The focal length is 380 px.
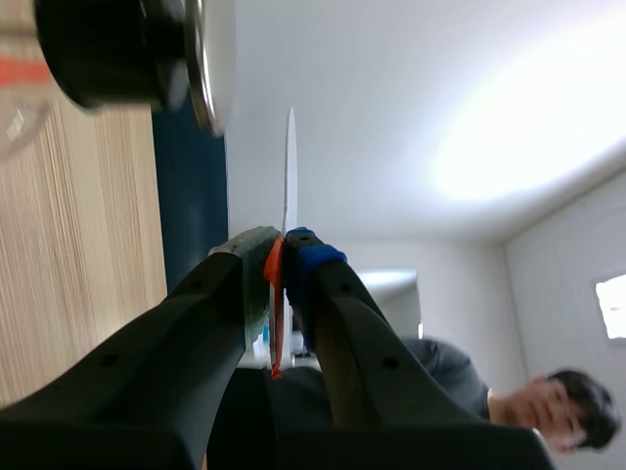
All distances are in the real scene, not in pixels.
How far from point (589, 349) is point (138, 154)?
8.088 ft

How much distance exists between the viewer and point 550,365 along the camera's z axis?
7.741 feet

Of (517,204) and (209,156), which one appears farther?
(517,204)

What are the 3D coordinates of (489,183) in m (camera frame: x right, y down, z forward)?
(0.904, -0.260, 2.021)

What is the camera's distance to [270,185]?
6.439 ft

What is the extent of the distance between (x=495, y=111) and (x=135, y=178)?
56.41 inches

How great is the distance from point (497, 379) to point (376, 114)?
80.75 inches

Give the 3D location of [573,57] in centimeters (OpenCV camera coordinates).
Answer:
(82.5, -56.8, 122.4)

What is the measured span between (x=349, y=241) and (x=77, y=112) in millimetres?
2512

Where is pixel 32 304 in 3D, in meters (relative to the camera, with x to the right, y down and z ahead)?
(-0.191, 0.048, 0.253)

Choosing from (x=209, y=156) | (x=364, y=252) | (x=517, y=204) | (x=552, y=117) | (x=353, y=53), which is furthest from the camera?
(x=364, y=252)

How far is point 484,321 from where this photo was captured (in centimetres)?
266.9

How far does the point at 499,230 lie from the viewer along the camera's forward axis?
2668mm

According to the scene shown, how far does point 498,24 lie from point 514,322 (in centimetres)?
218.0

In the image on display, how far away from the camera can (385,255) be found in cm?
277.3

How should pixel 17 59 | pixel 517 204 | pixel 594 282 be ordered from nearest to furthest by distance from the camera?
1. pixel 17 59
2. pixel 594 282
3. pixel 517 204

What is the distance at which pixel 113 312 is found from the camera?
371 mm

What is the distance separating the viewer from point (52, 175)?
27.2 cm

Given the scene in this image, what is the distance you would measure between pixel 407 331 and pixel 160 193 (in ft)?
8.412

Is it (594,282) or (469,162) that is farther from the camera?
(594,282)

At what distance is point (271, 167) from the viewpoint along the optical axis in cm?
180.8

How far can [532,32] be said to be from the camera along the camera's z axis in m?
1.128
